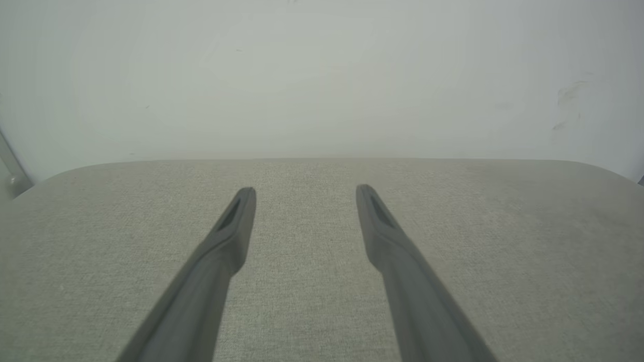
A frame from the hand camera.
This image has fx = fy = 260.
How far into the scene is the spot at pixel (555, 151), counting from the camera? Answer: 0.74 m
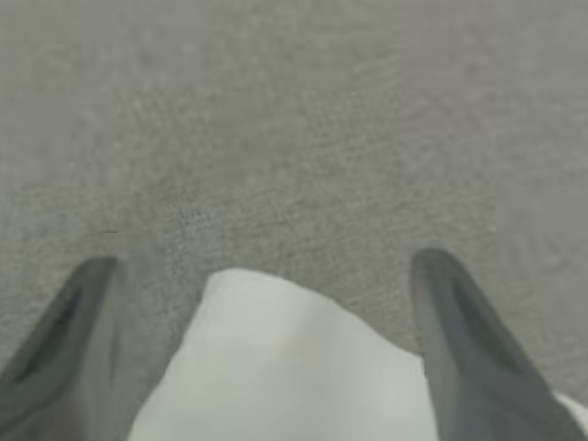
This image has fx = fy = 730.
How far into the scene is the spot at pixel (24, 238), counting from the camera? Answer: 0.19 m
